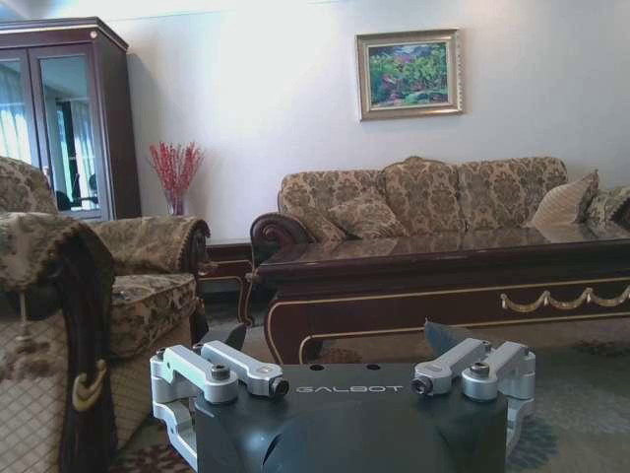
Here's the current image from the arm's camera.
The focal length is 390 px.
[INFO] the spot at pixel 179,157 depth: 2.97 metres
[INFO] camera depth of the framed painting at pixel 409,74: 2.97 metres
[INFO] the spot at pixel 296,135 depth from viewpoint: 3.01 metres
